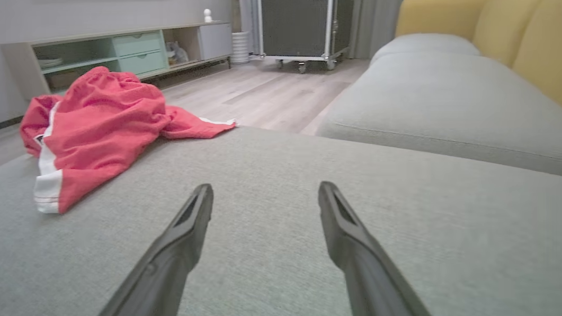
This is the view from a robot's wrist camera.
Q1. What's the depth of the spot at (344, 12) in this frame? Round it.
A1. 2.8 m.

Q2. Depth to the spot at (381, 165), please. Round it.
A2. 0.3 m.

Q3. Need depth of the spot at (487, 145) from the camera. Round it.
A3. 0.5 m.

